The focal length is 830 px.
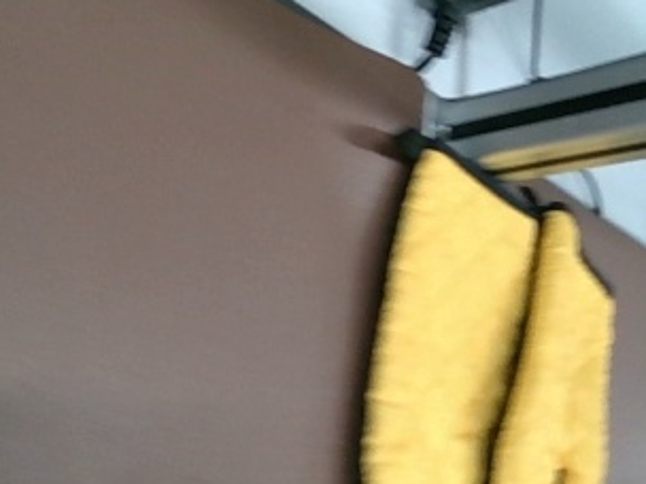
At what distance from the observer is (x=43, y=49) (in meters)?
0.28

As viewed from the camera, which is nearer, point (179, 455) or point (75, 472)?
point (75, 472)

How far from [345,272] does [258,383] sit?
0.08 meters

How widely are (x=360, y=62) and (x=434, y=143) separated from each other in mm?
56

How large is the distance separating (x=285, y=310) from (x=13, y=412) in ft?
0.44

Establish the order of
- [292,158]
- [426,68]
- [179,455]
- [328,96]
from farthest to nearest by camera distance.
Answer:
[426,68] > [328,96] > [292,158] > [179,455]

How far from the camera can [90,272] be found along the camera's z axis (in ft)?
0.94

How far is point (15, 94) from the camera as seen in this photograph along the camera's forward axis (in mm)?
271

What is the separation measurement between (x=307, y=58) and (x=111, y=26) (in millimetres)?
111

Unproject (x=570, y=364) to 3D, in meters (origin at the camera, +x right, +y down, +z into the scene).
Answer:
(0.150, 0.075, 0.509)

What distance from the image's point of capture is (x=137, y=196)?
1.000 feet

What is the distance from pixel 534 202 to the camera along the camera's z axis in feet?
1.66

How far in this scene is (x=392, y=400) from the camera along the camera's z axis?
1.266 feet

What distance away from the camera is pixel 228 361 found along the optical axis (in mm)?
330

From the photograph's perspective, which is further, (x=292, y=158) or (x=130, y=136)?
(x=292, y=158)

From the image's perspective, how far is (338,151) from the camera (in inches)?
15.78

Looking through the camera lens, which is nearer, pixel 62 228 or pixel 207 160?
pixel 62 228

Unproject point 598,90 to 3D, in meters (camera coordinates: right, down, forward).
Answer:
(0.134, -0.074, 0.412)

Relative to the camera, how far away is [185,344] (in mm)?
314

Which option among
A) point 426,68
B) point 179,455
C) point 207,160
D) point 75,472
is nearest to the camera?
point 75,472

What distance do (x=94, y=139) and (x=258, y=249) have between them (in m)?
0.09

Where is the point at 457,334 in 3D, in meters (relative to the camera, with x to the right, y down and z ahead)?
(0.070, 0.048, 0.432)

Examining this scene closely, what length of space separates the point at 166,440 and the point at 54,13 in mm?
159
